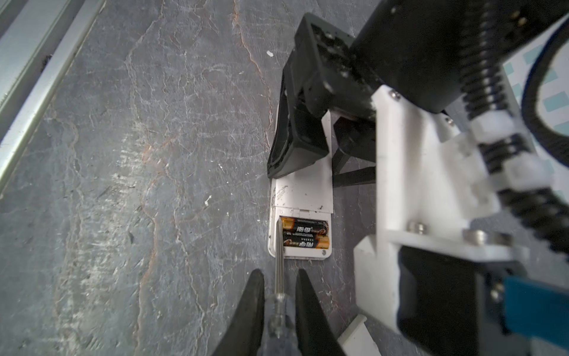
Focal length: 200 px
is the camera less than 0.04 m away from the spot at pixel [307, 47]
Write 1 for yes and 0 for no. 0
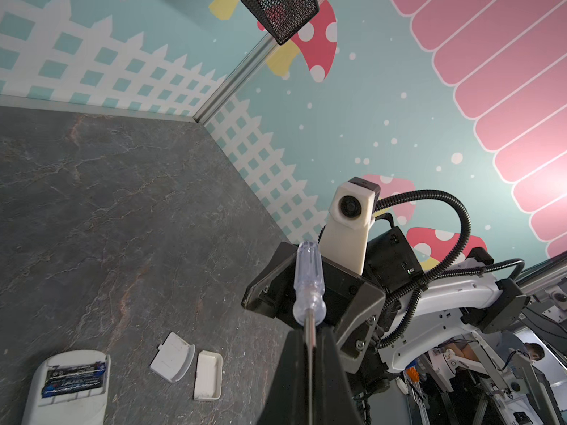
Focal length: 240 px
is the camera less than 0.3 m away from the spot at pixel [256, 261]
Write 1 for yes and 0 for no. 0
